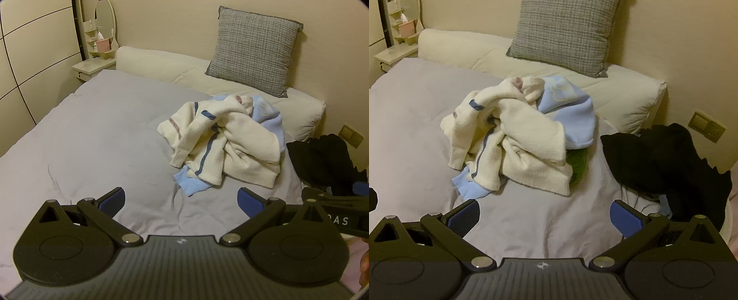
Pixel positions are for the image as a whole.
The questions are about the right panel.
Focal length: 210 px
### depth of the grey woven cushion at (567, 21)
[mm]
Estimated at 604 millimetres.

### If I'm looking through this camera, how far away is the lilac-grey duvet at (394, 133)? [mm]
569 millimetres from the camera.

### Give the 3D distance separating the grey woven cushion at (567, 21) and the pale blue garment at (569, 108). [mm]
Roughly 325 millimetres in a straight line.

